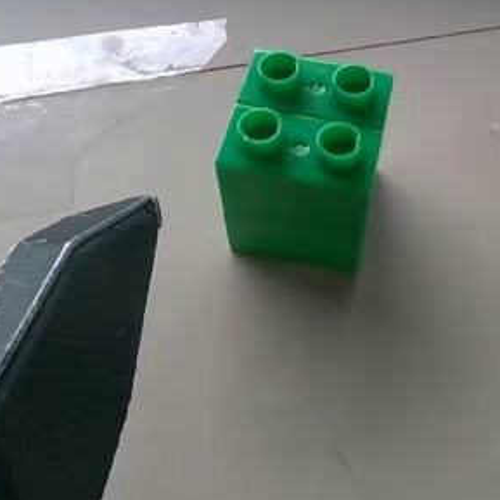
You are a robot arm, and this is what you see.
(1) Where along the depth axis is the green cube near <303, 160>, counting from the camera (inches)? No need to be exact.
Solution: 5
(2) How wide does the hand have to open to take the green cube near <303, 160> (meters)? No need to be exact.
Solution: 0.03
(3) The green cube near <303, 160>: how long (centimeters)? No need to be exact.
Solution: 4
